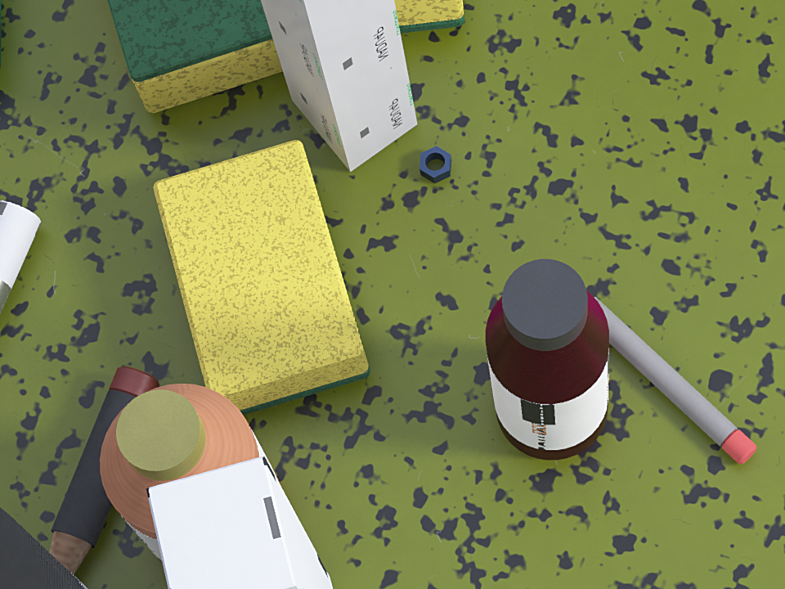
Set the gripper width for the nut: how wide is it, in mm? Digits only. 13
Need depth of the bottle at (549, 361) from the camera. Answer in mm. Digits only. 739
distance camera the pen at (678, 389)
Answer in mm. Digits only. 830
